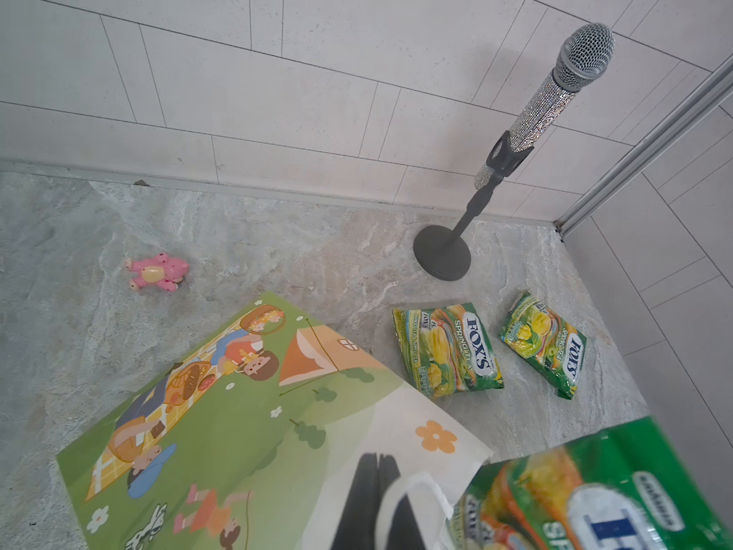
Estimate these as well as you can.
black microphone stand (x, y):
(443,253)
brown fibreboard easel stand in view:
nope
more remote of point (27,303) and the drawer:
not in frame
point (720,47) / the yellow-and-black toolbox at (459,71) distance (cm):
no yellow-and-black toolbox visible
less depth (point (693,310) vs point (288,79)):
point (288,79)
